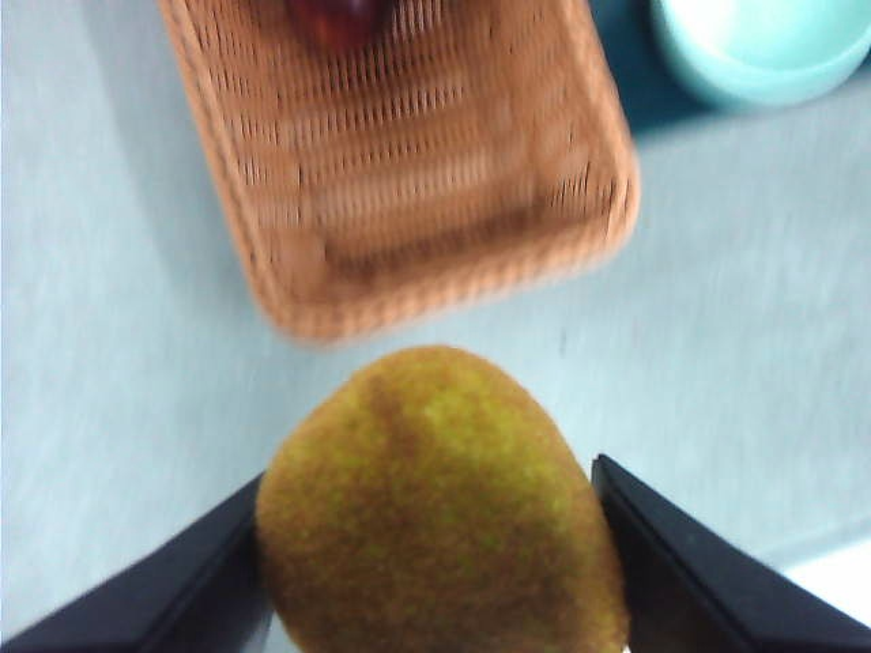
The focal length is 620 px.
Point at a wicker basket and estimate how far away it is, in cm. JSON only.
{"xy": [437, 166], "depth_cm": 35.3}
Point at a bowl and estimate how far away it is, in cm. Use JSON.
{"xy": [739, 53], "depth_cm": 35.9}
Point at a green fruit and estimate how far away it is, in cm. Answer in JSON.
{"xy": [430, 523], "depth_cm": 8.4}
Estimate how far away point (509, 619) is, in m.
0.082
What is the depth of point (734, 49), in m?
0.360
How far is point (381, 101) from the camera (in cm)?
35.3
